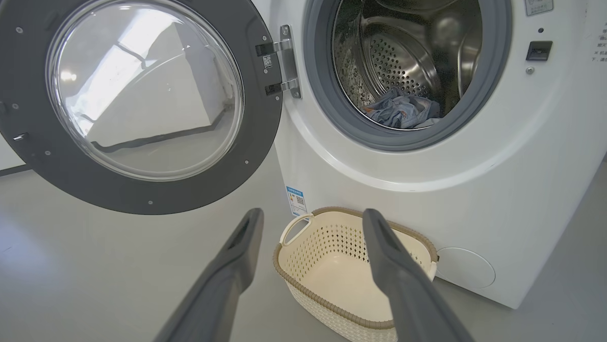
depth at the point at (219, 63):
41 centimetres
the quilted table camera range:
no quilted table in this image
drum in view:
yes
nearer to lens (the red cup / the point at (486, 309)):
red cup not found
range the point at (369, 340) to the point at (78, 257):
91 centimetres
